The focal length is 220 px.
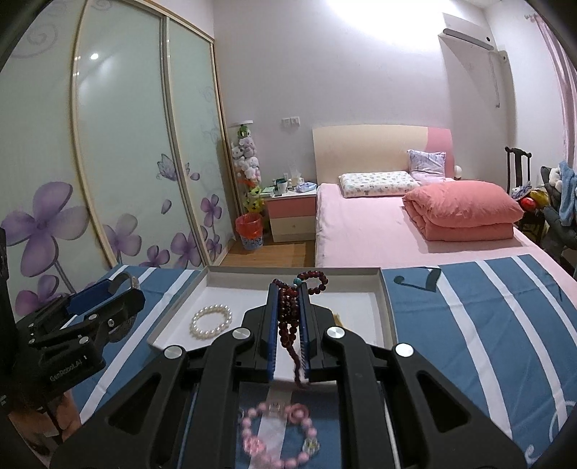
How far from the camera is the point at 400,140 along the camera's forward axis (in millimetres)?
1809

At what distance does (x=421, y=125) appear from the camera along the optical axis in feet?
5.735

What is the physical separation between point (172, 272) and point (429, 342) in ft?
1.745

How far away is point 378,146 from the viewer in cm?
187.8

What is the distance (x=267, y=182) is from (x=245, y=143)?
0.487 metres

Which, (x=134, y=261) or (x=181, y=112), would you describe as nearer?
(x=134, y=261)

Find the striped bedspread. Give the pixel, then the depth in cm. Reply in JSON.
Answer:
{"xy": [468, 325], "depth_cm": 22.5}

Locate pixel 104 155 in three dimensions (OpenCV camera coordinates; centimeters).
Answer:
(-91.1, -39.0, 76.7)

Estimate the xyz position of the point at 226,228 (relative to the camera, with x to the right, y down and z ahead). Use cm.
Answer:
(-60.6, -5.5, 213.3)

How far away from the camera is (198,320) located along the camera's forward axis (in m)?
0.325

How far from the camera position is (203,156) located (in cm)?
171.8

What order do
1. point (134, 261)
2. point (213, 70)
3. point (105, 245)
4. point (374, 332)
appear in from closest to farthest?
1. point (374, 332)
2. point (105, 245)
3. point (134, 261)
4. point (213, 70)

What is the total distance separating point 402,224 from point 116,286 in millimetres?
1353

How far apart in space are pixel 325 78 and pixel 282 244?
1.685 m

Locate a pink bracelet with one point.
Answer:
(277,433)

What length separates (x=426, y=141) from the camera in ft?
5.732

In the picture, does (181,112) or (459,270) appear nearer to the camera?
(459,270)

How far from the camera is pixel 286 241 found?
7.001 ft

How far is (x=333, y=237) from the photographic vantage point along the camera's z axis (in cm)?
119.1
